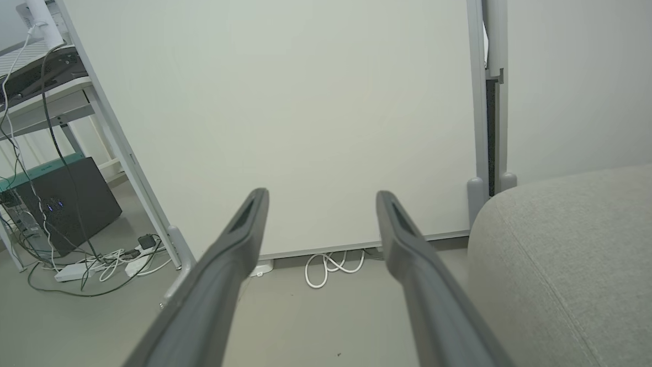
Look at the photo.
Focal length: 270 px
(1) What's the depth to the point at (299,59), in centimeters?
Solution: 65.2 centimeters
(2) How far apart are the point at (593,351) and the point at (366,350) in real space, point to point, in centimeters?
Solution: 49.1 centimeters
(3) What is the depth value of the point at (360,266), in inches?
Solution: 34.4 inches
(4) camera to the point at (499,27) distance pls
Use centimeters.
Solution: 57.1 centimeters
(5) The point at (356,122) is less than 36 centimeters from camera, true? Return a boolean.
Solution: false
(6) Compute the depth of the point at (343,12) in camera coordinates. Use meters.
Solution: 0.597 meters
